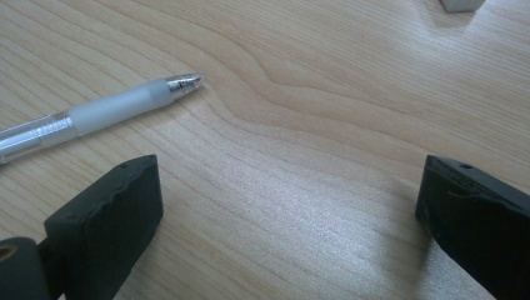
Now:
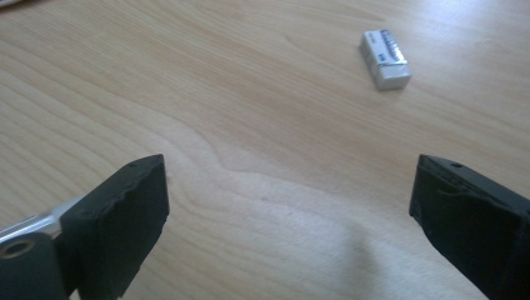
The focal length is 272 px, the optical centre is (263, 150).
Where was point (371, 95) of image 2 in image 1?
[438, 17]
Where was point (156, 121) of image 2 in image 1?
[190, 32]
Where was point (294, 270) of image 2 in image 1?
[362, 191]
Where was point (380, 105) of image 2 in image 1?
[449, 27]
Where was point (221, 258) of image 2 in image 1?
[274, 174]
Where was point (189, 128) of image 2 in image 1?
[228, 40]
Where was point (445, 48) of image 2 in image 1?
out of view
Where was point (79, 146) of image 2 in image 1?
[99, 53]
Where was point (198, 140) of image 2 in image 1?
[239, 52]
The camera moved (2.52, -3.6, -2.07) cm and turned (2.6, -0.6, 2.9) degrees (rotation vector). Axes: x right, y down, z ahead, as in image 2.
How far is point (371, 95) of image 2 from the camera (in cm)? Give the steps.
Same point in image 1: (438, 17)
Lens distortion: small
Corrected for the turn = (438, 17) rotated by (-2.6, 0.6, -2.9) degrees = (432, 23)
Parallax in y = 23 - 95 = -72 px
Pixels from centre = 23 - 150 = -127 px
Depth = (focal length * move down - pixels from centre * move ahead) / parallax = (272 * (-3.6) - (-127) * (-2.07)) / (-72) = (-979.2 - 262.89) / (-72) = -1242.09 / (-72) = 17.3 cm
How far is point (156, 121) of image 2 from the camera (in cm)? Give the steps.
Same point in image 1: (190, 32)
Lens distortion: small
Corrected for the turn = (190, 32) rotated by (-2.6, 0.6, -2.9) degrees = (189, 50)
Parallax in y = 50 - 121 = -71 px
Pixels from centre = 50 - 150 = -100 px
Depth = (focal length * move down - pixels from centre * move ahead) / parallax = (272 * (-3.6) - (-100) * (-2.07)) / (-71) = (-979.2 - 207) / (-71) = -1186.2 / (-71) = 16.7 cm
